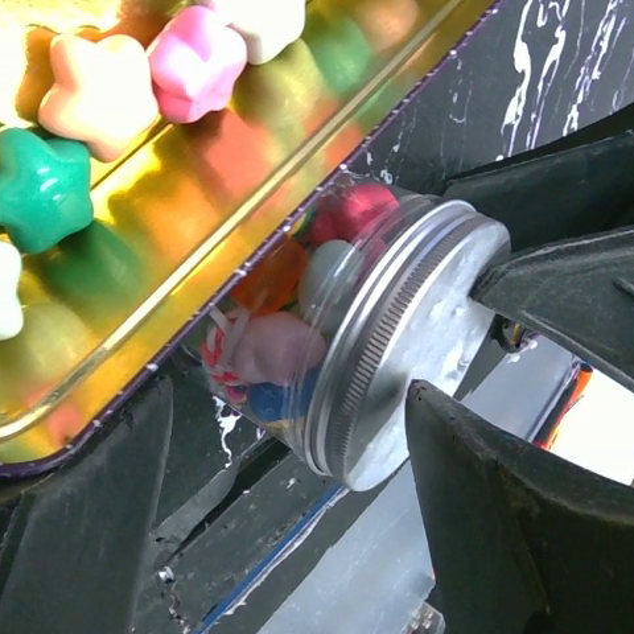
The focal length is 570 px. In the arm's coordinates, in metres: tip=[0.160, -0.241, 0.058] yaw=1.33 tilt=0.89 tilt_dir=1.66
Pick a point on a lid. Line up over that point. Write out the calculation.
Lid: at (411, 337)
Spot straight below the gripper: (285, 390)
Error right in the picture ≈ 0.018 m
Error up in the picture ≈ 0.020 m
Picture right, in the arm's axes = (cos(yaw), sin(yaw)) = (cos(1.33), sin(1.33)) = (0.238, 0.971)
Picture up, in the arm's axes = (-sin(yaw), cos(yaw)) = (-0.971, 0.238)
Move = error right × picture right + error up × picture up = 0.018 × (0.238, 0.971) + 0.020 × (-0.971, 0.238) = (-0.015, 0.022) m
Goal = tip + move = (0.160, -0.241) + (-0.015, 0.022) = (0.145, -0.219) m
Distance to move = √((-0.015)² + 0.022²) = 0.027 m
Lined up before the move (within 0.02 m)? 0.027 ≥ 0.02, so no
